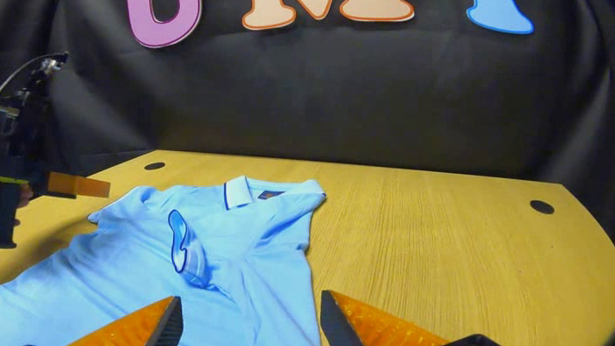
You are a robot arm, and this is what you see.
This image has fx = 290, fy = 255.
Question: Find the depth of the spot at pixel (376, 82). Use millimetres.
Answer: 532

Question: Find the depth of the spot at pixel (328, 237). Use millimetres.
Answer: 342

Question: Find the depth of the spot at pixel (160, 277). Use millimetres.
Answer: 247

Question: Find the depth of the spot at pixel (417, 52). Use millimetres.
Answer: 486

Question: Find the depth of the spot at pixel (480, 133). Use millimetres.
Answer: 518

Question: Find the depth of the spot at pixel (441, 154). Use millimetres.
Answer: 561

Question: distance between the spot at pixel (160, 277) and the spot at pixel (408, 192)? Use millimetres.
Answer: 405

